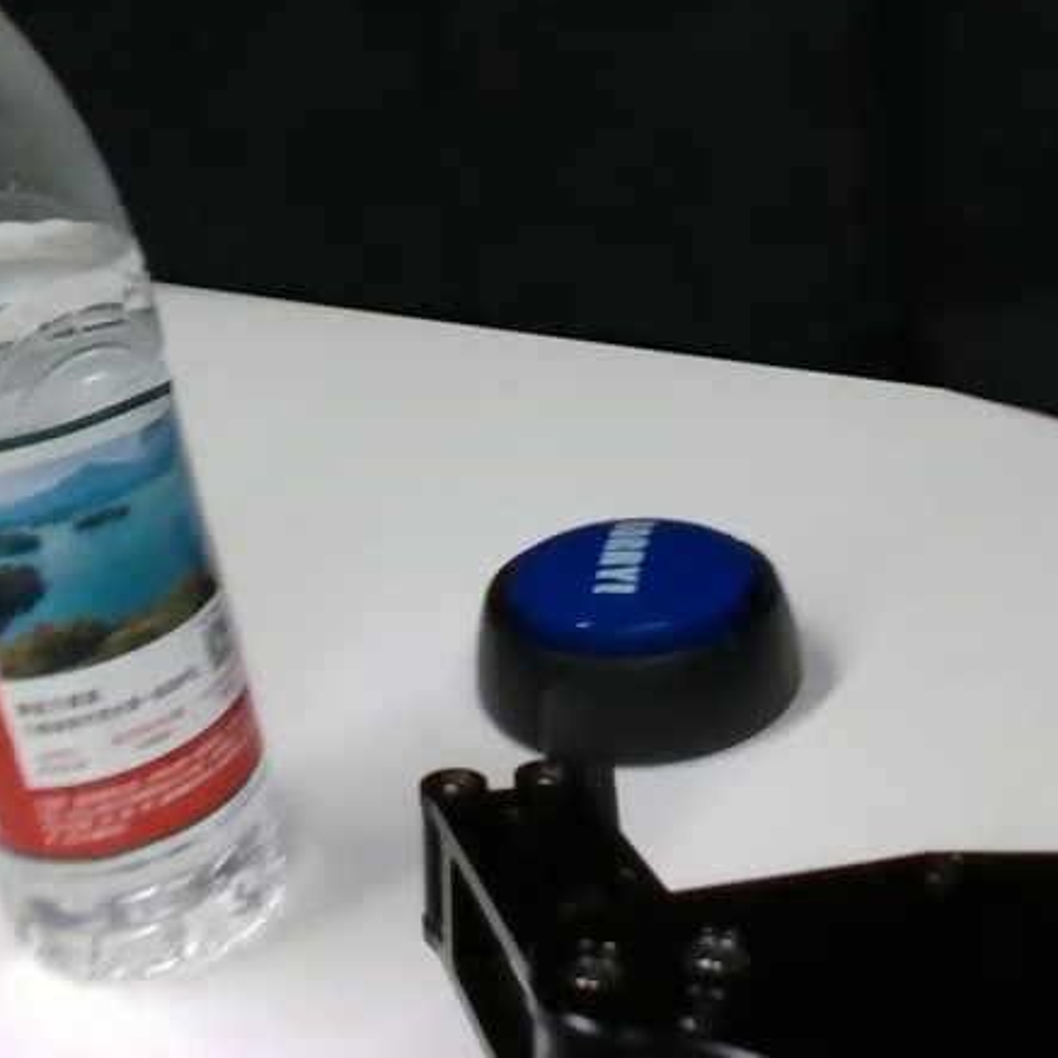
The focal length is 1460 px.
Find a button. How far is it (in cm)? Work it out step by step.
Position in the image: (637, 608)
Opposite edges: (480, 642), (797, 642)
Size in pixels = 797 - 480 = 317 px
True size ≈ 8.3 cm
Distance from the camera = focal length * true size / size in pixels = 1460 * 8.3 / 317 = 38.2 cm
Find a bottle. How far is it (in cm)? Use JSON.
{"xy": [23, 526], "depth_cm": 26.4}
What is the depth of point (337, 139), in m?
0.69
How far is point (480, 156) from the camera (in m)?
0.65
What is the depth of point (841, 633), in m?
0.41
